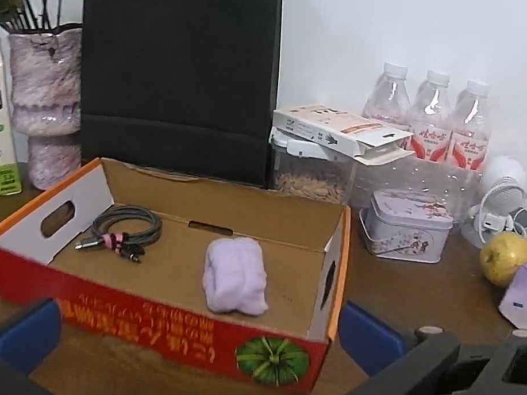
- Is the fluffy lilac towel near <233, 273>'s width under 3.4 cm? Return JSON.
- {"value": false}
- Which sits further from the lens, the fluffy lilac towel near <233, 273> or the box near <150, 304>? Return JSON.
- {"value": "fluffy lilac towel"}
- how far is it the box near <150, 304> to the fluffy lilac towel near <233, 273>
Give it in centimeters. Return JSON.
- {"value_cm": 10.3}
